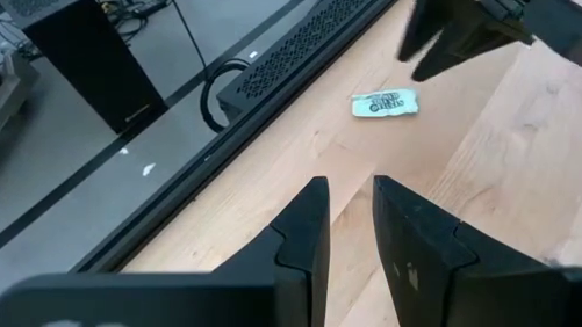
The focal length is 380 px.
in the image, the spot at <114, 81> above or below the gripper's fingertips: Above.
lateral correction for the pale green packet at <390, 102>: Right.
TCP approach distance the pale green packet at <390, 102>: 0.247 m.
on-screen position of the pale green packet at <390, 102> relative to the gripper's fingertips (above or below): Above.
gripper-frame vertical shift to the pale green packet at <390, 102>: Down 0.049 m.
